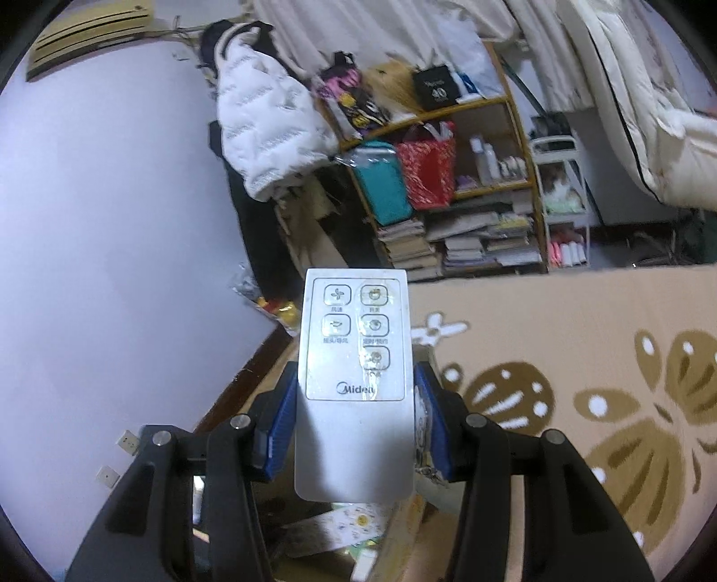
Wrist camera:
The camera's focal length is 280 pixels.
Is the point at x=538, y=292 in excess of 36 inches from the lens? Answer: no
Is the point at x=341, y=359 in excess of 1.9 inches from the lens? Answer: yes
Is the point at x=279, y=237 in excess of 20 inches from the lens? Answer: yes
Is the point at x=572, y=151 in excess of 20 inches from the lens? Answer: yes
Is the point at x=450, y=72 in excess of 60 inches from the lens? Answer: no
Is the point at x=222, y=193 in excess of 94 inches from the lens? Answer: no
